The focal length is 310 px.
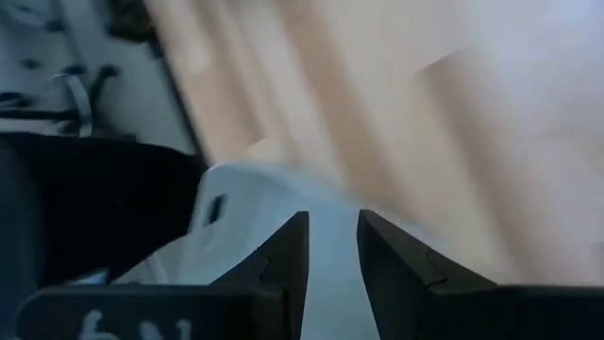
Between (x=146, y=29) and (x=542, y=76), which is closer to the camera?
(x=542, y=76)

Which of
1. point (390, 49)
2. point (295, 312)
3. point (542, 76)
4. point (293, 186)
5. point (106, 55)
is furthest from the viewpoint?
point (106, 55)

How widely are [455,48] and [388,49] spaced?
4.9 centimetres

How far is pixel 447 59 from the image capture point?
224 mm

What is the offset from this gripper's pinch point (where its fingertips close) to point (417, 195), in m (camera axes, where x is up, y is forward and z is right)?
(0.001, 0.139, 0.081)

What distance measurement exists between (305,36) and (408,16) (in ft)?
0.292

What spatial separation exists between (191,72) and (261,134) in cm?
11.9

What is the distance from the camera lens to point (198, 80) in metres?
0.342

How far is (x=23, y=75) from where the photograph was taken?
224.4 cm

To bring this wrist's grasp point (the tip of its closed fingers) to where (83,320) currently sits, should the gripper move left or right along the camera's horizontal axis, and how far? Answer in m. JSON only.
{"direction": "left", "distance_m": 0.036}

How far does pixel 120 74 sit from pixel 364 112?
74.03 inches

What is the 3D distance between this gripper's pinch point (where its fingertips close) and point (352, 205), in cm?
17.0

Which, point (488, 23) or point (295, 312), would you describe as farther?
point (488, 23)

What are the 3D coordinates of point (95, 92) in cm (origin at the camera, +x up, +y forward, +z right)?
(46.1, 172.6, -118.7)

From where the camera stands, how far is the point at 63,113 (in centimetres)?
172.8

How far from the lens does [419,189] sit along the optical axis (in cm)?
24.7

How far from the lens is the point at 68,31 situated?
190.4cm

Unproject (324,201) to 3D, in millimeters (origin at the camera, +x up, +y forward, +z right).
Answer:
(-27, 289, 19)

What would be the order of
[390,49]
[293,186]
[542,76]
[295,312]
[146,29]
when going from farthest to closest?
1. [146,29]
2. [293,186]
3. [390,49]
4. [542,76]
5. [295,312]

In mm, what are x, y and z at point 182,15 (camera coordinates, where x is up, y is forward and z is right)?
(176, 339, -136)

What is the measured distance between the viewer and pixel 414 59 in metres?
0.234

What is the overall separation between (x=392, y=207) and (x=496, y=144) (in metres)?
0.091

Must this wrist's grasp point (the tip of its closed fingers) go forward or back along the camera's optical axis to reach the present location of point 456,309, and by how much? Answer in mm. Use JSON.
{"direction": "back", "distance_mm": 61}

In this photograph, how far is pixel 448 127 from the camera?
230 mm

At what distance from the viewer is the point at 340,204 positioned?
0.922 feet

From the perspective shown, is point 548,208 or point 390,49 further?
point 390,49

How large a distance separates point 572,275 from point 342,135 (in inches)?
7.60
